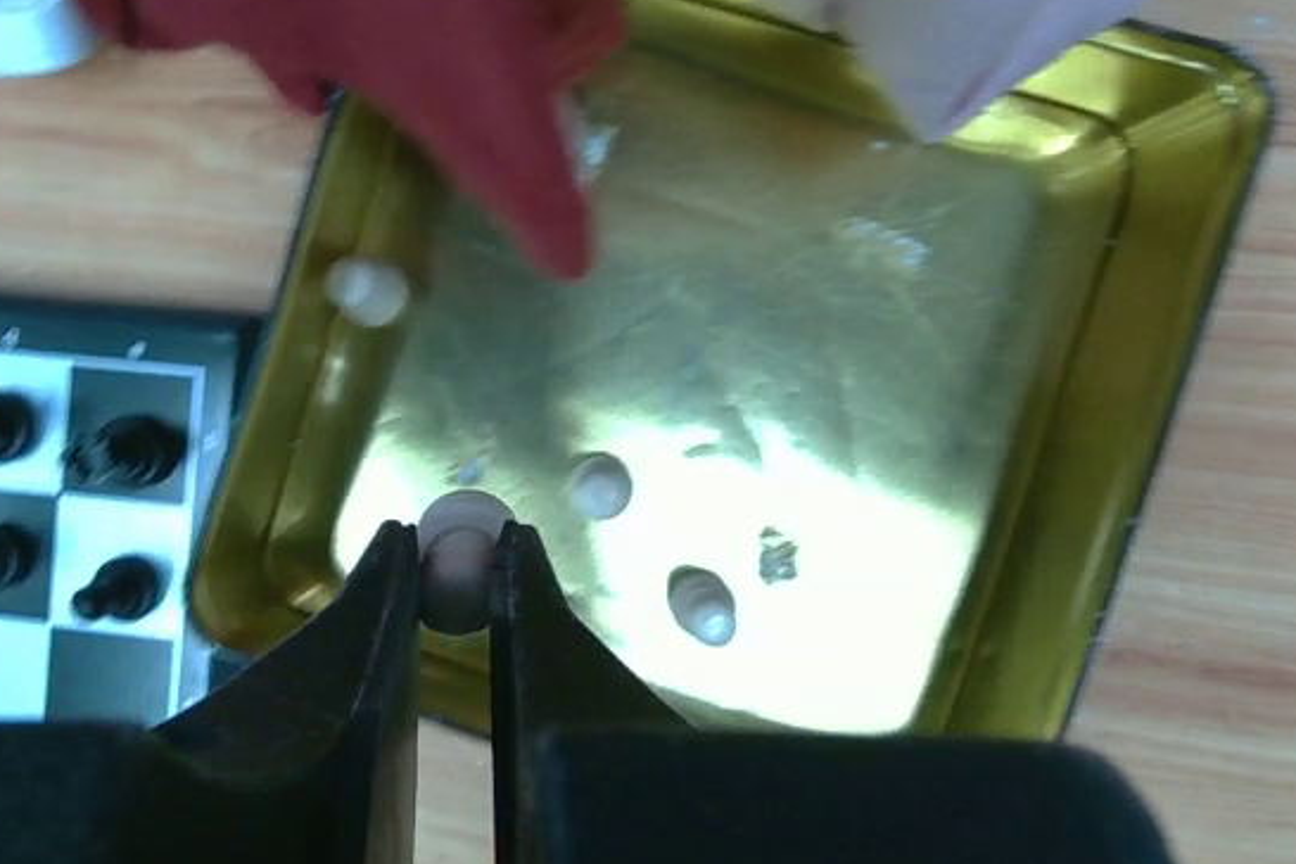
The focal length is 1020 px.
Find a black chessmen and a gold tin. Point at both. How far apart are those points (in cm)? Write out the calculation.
Black chessmen: pixel (119, 596), depth ≈ 23.9 cm
Gold tin: pixel (867, 342), depth ≈ 24.0 cm
Difference in the image plane ≈ 18.6 cm
Depth difference = 24.0 - 23.9 = 0.1 cm
Straight-line distance = √(difference in the image plane² + depth difference²) = √(18.6² + 0.1²) = 18.6 cm
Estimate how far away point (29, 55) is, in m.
0.23
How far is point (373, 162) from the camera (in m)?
0.23
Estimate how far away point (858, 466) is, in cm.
24.1
